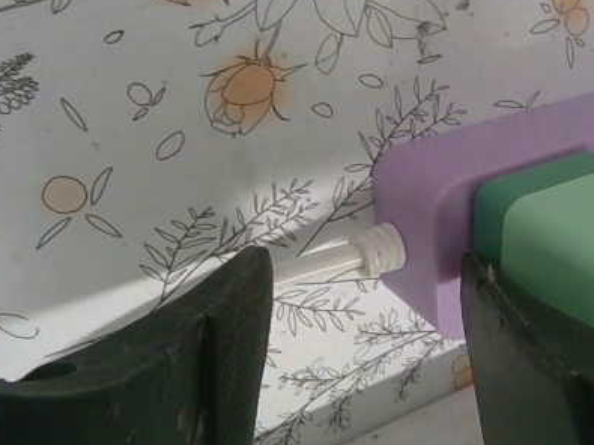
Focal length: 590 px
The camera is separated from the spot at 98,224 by 5.7 inches.
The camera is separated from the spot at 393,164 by 6.3 inches.
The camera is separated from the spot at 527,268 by 5.0 inches.
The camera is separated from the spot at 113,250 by 5.8 inches.
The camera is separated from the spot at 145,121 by 5.5 inches.
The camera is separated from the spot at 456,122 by 6.7 inches.
